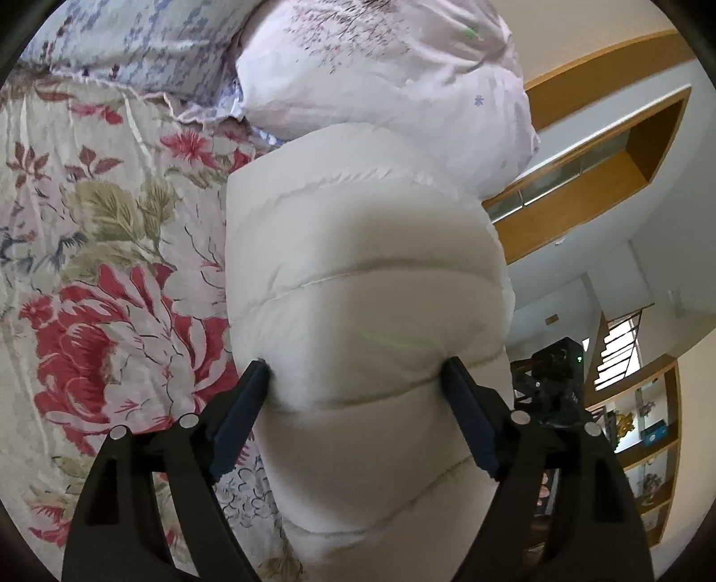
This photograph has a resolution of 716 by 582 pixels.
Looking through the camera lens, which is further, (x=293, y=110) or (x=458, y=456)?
(x=293, y=110)

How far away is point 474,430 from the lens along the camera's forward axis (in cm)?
8.0

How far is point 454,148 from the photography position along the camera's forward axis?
0.305 metres

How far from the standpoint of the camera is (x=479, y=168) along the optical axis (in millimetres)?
350

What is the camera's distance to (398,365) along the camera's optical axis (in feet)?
0.343

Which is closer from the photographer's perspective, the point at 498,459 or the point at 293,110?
the point at 498,459

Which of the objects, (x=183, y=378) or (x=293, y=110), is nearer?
(x=183, y=378)

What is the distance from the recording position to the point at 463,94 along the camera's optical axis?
0.828 ft

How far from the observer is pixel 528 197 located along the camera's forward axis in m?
1.378

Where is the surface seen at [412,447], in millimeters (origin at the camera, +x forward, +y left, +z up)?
(99, -23, -64)

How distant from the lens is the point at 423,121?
0.848 feet

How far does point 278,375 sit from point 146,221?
0.114 m

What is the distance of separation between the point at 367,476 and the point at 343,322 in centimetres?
6.4

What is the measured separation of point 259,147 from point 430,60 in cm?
20.6

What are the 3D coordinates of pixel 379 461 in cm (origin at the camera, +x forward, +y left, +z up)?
(9.5, -0.9, -6.8)

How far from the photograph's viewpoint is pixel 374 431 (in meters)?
0.098

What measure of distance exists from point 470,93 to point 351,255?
31.0 cm

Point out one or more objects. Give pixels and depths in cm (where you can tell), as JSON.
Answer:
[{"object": "pale pillow", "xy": [385, 67], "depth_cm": 19.7}, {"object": "floral bedspread", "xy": [111, 268]}, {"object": "folded white jacket", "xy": [367, 287], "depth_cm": 10.8}]
